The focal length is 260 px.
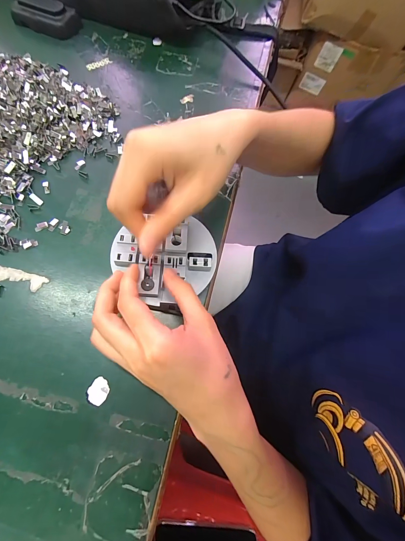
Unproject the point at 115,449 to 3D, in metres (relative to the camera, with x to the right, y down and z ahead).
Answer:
(-0.074, 0.145, 0.197)

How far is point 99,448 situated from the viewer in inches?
7.70

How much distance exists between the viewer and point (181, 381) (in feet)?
0.55

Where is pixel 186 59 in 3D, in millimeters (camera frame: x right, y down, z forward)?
(-32, -309, 377)

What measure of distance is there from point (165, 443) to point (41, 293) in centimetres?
17.6

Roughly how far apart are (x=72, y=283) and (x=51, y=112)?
0.22 m

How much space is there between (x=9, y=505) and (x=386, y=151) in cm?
42.9

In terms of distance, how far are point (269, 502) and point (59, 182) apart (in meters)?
0.37

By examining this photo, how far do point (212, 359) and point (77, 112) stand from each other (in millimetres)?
330

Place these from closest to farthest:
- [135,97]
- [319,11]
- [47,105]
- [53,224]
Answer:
1. [53,224]
2. [47,105]
3. [135,97]
4. [319,11]

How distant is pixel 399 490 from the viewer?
172mm

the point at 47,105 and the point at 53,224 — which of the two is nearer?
the point at 53,224

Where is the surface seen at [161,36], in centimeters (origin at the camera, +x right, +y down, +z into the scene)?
(-7.0, -35.3, 38.2)

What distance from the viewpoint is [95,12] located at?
0.37 m

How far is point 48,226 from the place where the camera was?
0.26 metres

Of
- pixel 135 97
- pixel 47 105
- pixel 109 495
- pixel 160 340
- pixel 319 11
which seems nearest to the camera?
pixel 160 340

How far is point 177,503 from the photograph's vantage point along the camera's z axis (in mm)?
430

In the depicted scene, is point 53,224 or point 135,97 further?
point 135,97

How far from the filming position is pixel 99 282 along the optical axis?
24.3 centimetres

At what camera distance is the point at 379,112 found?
27.4 centimetres

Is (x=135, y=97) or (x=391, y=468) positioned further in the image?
(x=135, y=97)

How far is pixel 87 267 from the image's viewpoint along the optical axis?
9.67 inches

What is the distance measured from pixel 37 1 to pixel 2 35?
0.09m
